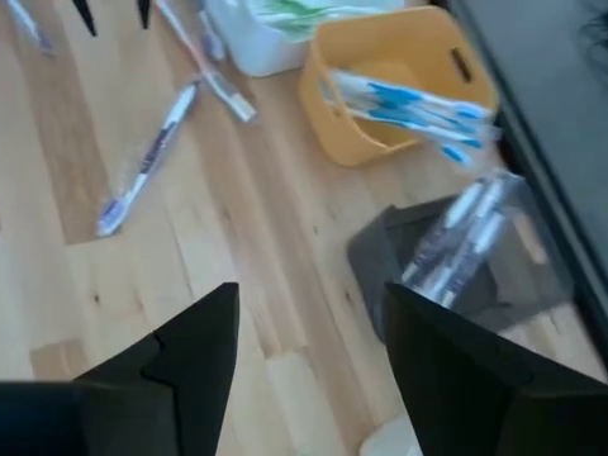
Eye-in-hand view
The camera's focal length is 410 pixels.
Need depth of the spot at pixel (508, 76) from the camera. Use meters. 2.150 m
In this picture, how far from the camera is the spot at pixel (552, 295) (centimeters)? 42.8 cm
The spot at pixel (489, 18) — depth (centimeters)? 225.9 cm
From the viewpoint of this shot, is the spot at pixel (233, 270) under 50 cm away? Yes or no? yes
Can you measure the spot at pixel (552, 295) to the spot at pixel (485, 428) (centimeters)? 42.7 cm
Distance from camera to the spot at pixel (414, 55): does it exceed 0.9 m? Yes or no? no
